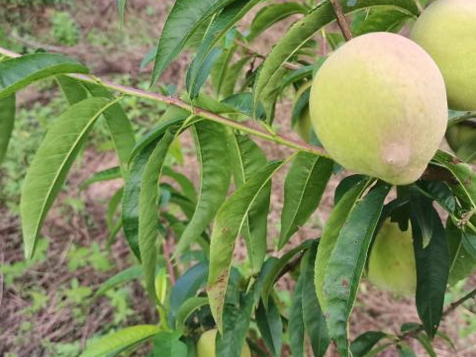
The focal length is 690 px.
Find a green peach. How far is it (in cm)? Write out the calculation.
Location: (379, 106)
Opposite edges: (357, 37), (405, 183)
Size in the image = √((405 − 357)² + (183 − 37)²) = 154 px
True size ≈ 6.8 cm
Distance = focal length × true size ÷ size in the image = 690 × 6.8 ÷ 154 = 30.5 cm
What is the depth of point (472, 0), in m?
0.34
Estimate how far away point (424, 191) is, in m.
0.43
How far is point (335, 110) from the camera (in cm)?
31.2
